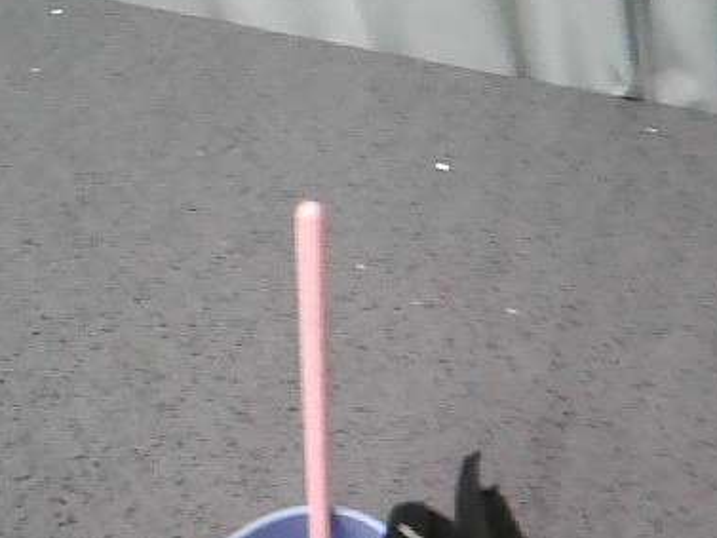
1. At what distance from the camera does the spot at pixel (x=670, y=147) appear in centimetres?
It's 58 centimetres away.
2. Is it the spot at pixel (x=35, y=422) or the spot at pixel (x=341, y=116) that's farther from the camera?
Farther: the spot at pixel (x=341, y=116)
3. How much larger is the depth of the spot at pixel (x=347, y=0) than that of the spot at pixel (x=232, y=462) in centimetres?
The spot at pixel (x=347, y=0) is farther by 22 centimetres.
4. I'd like the distance from the camera to the spot at pixel (x=561, y=50). Report lengths in centimetres.
Close to 62 centimetres.
5. Report the point-to-point distance between the spot at pixel (x=61, y=394) and the spot at pixel (x=341, y=116). Report lengths in centimetres.
Just about 26 centimetres.
6. What depth does the camera see the spot at pixel (x=61, y=394) at in centimetres?
Its depth is about 51 centimetres.
